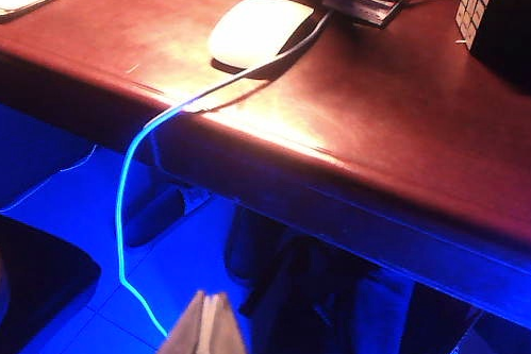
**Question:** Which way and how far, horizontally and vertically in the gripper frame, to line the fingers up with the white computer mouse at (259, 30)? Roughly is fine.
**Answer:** It's 1 cm to the right and 5 cm down.

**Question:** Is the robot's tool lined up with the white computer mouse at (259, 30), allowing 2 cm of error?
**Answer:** No

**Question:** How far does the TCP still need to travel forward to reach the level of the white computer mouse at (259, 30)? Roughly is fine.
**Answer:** Something like 29 cm.

